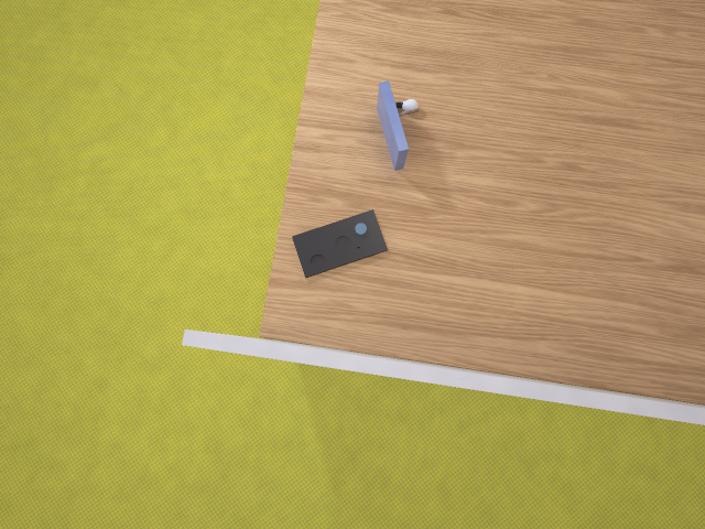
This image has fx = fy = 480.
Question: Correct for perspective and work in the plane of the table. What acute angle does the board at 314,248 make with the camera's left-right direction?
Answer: roughly 19 degrees

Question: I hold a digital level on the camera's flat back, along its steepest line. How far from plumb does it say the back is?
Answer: roughly 80 degrees

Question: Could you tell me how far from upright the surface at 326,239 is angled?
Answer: roughly 90 degrees

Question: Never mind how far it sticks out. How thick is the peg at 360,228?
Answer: roughly 25 mm

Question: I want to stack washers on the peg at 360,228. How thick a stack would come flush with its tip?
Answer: roughly 10 mm

